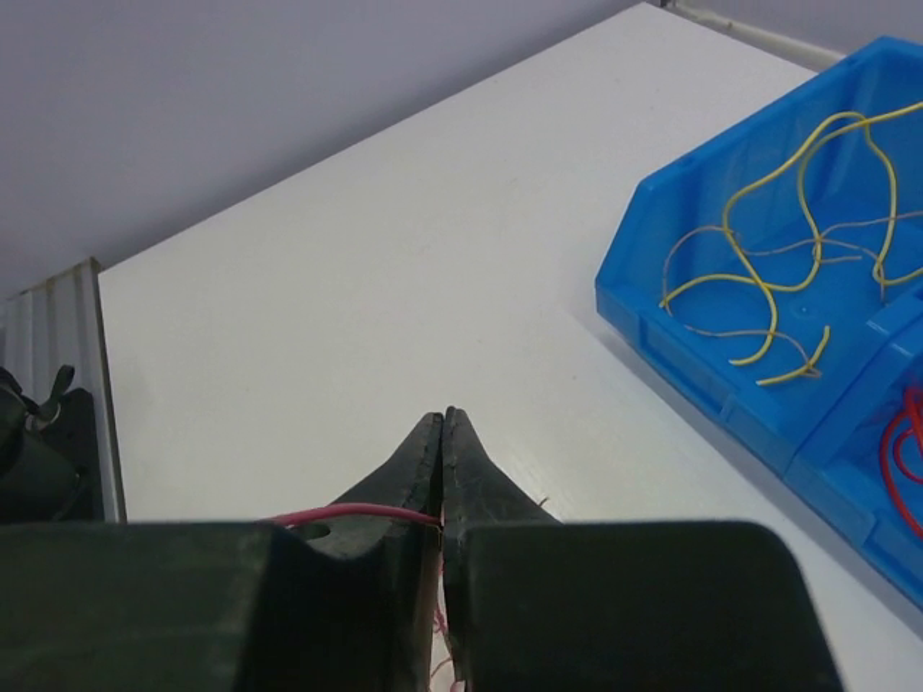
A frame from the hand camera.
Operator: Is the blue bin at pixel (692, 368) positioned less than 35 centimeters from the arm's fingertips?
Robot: yep
